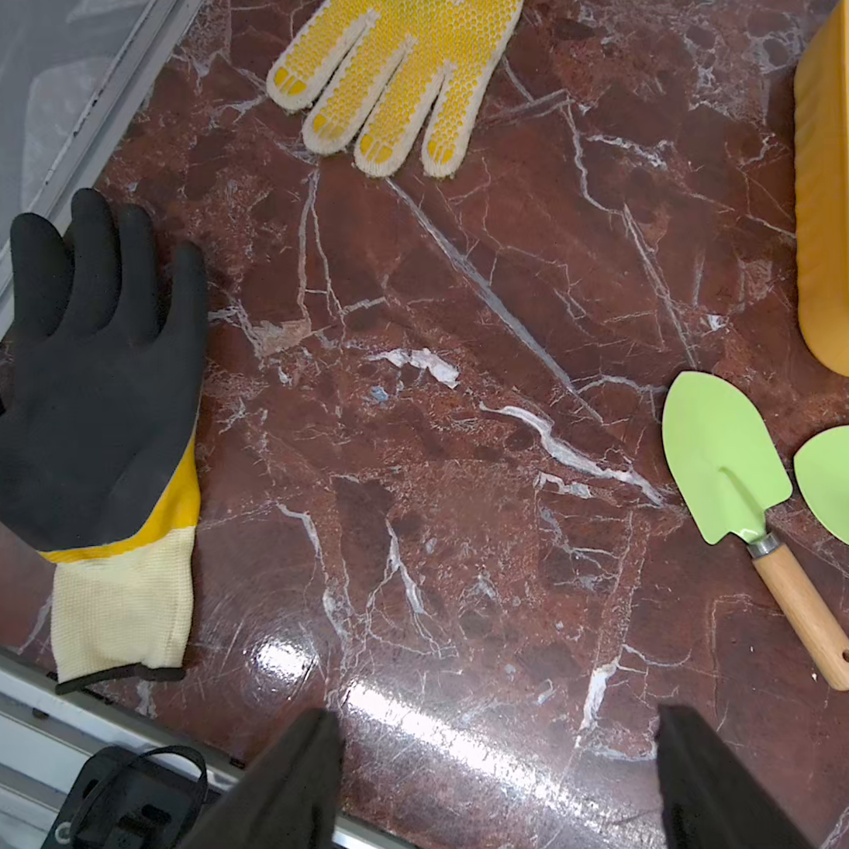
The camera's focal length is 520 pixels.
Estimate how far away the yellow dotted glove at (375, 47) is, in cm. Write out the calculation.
Actual size ≈ 11.3 cm
Endpoints: (309, 21), (484, 90)
Size in the image = √((484 − 309)² + (90 − 21)²) = 188 px
Depth = focal length × actual size / size in the image = 520 × 11.3 / 188 = 31.3 cm
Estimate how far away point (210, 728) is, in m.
0.289
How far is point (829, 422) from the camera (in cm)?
34.3
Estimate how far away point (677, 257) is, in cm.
34.0
